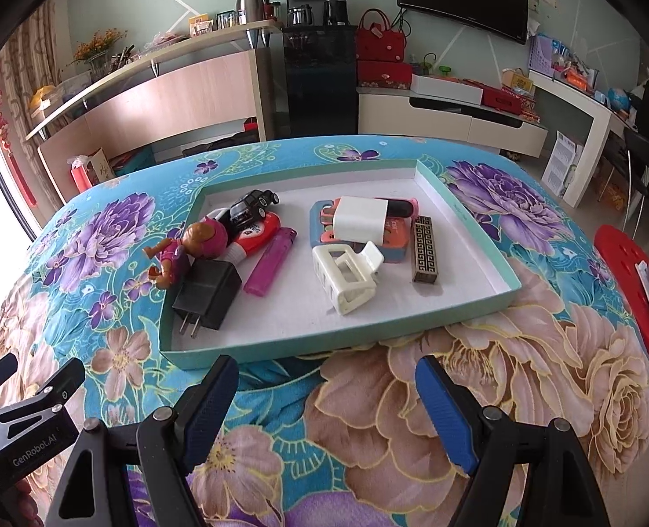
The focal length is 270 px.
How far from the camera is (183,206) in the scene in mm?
336

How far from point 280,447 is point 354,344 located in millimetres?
90

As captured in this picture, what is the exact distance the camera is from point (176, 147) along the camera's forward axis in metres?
1.492

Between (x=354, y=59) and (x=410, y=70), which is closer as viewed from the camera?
(x=354, y=59)

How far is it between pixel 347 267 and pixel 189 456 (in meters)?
0.172

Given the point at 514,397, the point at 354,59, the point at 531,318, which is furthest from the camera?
the point at 354,59

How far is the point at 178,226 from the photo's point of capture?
310 millimetres

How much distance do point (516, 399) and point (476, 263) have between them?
0.140 m

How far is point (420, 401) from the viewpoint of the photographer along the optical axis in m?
0.157

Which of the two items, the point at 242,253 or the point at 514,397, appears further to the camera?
the point at 242,253

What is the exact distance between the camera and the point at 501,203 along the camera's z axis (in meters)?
0.314

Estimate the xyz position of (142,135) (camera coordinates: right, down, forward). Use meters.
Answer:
(-1.093, -0.809, 1.230)

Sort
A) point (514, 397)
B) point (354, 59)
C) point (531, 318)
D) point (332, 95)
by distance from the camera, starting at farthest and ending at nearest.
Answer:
1. point (332, 95)
2. point (354, 59)
3. point (531, 318)
4. point (514, 397)

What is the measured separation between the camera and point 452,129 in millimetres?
1249

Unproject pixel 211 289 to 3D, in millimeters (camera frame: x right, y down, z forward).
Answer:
(-88, 19, 198)

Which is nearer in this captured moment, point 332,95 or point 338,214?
point 338,214

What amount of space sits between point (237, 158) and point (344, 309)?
1.105ft

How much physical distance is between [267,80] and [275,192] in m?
1.036

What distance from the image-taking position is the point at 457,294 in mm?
217

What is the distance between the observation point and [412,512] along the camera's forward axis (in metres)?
0.104

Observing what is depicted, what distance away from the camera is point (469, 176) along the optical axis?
14.06 inches

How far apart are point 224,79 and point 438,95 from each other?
1.121 metres

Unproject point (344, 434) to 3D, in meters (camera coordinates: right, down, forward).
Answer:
(0.013, 0.108, 0.146)
